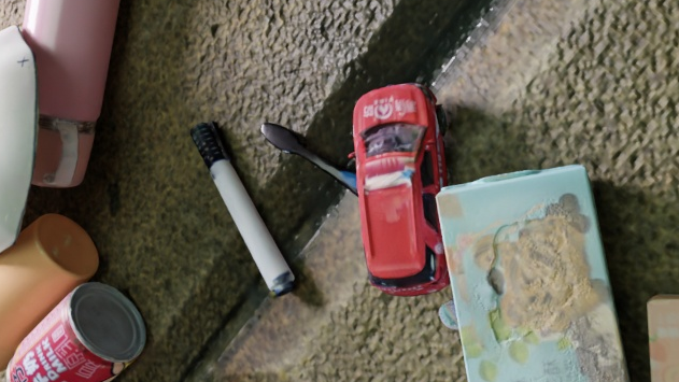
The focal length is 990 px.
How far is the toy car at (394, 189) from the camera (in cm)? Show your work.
Endpoints: (397, 84), (403, 295)
Actual size ≈ 11.8 cm
Size in pixels = sqrt((403 - 397)^2 + (295 - 84)^2) = 211 px
Distance = focal length * actual size / size in pixels = 990 * 11.8 / 211 = 55.4 cm
